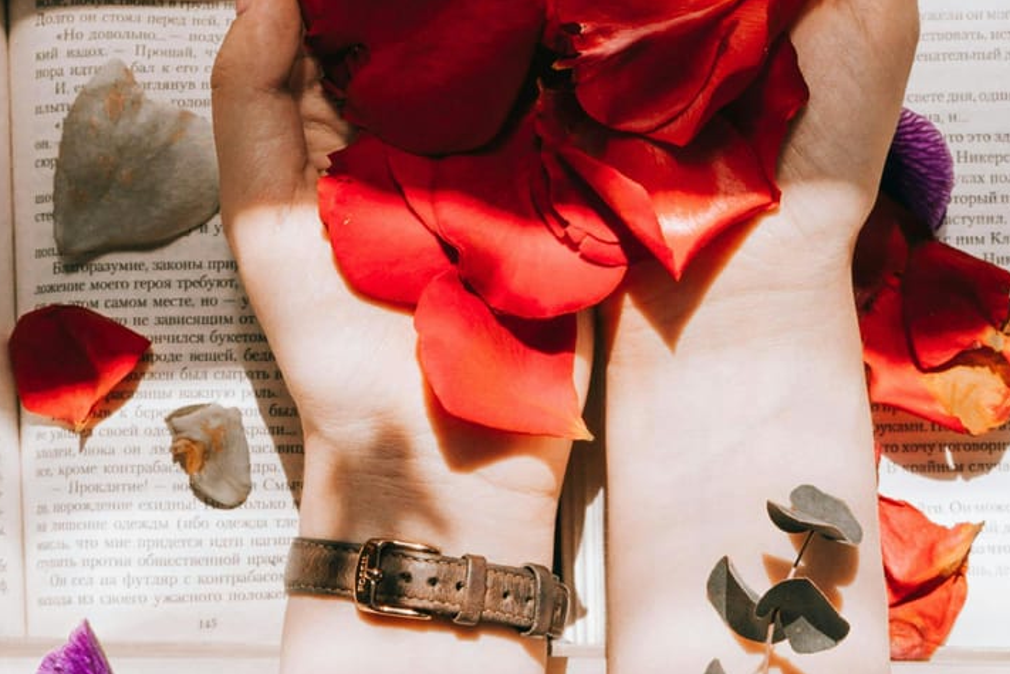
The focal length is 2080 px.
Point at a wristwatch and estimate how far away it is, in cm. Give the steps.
Position in the image: (431, 585)
Endpoints: (286, 559), (570, 607)
Size in the image = √((570 − 286)² + (607 − 559)²) = 288 px
Physical size ≈ 6.1 cm
Distance = focal length × physical size ÷ size in the image = 2080 × 6.1 ÷ 288 = 44.1 cm
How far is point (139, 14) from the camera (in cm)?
48.7
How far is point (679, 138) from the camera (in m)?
0.427
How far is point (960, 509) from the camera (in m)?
0.478
